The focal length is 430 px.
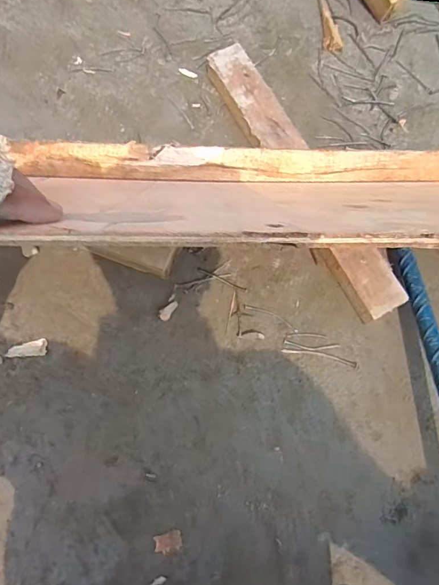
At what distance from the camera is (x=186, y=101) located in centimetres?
68.4

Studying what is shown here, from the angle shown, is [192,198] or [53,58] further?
[53,58]

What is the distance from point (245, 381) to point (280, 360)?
5.4 cm

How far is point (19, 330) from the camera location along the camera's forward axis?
0.57 metres

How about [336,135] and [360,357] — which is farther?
[336,135]

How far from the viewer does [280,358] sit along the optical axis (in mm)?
561

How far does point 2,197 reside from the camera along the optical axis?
0.19m

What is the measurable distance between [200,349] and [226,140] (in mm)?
319

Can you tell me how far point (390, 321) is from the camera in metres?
0.58

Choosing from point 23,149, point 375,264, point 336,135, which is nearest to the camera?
point 23,149

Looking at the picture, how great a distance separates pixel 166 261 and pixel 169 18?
1.515 ft

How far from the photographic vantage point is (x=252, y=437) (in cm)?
53.6

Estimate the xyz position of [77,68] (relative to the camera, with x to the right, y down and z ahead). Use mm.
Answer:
(-228, -360, 699)

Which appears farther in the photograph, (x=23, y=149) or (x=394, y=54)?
(x=394, y=54)

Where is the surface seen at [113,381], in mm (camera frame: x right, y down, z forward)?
(-135, 113, 553)

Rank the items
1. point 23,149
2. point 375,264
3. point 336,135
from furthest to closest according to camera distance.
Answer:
1. point 336,135
2. point 375,264
3. point 23,149

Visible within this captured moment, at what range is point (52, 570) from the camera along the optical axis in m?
0.49

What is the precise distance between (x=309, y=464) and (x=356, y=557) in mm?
113

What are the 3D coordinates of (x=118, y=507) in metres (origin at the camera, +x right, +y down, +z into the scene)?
(-0.119, 0.254, 0.511)

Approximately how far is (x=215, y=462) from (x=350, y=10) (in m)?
0.76

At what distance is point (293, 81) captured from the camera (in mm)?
696

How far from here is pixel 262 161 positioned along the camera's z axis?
520 mm

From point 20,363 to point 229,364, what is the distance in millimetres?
271
